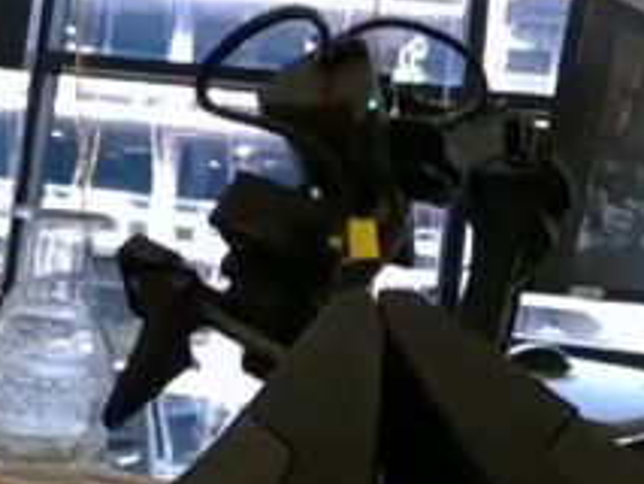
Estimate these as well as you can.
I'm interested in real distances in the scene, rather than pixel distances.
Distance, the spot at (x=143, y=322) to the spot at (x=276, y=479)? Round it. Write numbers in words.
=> forty-six centimetres
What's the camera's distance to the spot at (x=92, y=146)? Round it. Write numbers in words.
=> three hundred thirty-six centimetres
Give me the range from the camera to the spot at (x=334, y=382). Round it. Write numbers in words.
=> eight centimetres
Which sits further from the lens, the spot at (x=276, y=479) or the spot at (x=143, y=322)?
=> the spot at (x=143, y=322)
